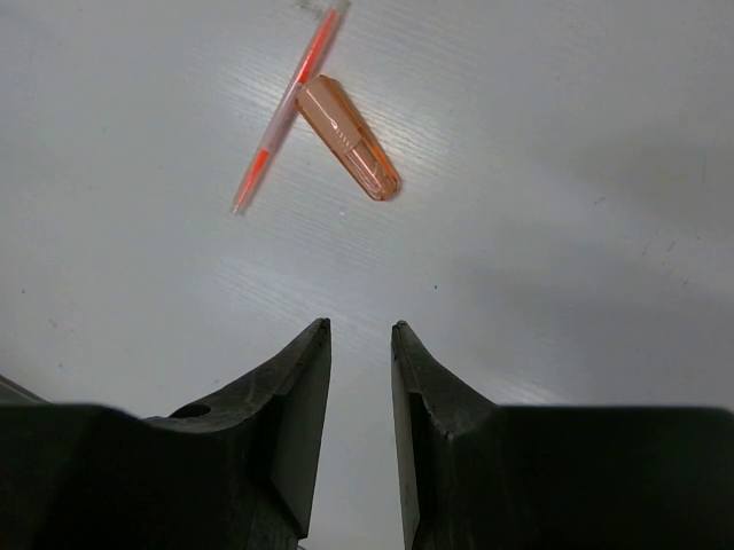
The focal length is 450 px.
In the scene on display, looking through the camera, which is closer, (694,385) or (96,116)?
(694,385)

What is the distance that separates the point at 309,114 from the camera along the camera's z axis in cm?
27.6

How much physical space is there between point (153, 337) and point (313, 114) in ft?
0.740

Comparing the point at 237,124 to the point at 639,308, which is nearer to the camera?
the point at 639,308

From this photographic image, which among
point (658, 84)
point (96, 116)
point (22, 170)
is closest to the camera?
point (658, 84)

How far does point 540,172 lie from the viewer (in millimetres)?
260

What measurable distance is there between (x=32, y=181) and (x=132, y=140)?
0.353 ft

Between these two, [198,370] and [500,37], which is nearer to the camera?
[500,37]

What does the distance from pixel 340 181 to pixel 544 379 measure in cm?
18.3

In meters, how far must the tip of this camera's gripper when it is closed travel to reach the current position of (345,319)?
0.166

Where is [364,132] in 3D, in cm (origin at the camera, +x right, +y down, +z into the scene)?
(-0.8, -8.4, 27.2)

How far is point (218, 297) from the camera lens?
337mm

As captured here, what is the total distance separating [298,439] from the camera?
9.6cm

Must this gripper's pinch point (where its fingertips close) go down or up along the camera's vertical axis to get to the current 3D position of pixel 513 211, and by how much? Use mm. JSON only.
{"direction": "up", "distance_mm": 55}

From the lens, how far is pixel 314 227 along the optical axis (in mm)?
304

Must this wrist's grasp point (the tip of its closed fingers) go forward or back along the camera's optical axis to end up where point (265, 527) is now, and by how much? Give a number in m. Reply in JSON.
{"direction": "back", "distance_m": 0.076}

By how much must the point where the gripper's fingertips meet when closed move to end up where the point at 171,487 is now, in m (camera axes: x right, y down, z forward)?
(-0.015, 0.003, -0.103)

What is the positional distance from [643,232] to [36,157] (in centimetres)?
43.9

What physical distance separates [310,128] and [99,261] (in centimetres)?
21.2

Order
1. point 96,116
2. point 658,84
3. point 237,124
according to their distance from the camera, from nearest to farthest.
point 658,84 < point 237,124 < point 96,116

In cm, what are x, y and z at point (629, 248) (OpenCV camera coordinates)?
(14.4, -1.4, 25.6)

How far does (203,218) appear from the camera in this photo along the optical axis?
32.5 cm

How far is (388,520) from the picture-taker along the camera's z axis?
34.3cm

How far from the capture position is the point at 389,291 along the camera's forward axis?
0.301 m

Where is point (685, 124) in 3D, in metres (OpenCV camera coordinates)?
(0.163, -0.078, 0.236)

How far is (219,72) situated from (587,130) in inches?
9.19

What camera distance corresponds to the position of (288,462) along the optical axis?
85 millimetres
